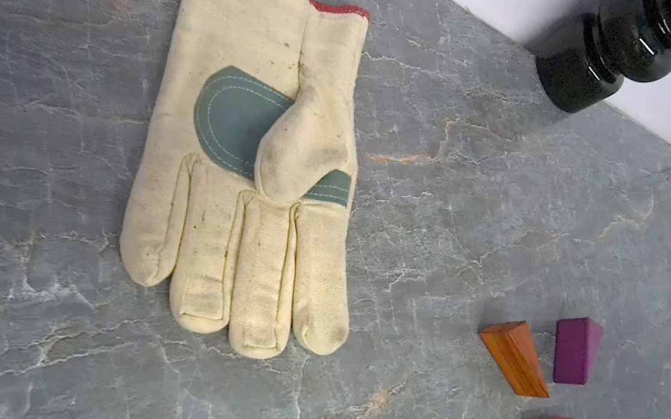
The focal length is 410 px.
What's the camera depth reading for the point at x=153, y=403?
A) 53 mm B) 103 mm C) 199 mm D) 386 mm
C

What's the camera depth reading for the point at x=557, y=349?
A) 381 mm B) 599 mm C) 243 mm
A

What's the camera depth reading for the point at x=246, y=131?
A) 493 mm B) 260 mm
B

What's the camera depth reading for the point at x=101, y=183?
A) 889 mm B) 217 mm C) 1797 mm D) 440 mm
B

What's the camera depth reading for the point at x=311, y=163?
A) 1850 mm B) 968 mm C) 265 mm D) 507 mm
C

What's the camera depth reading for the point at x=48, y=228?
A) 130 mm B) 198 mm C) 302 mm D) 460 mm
B

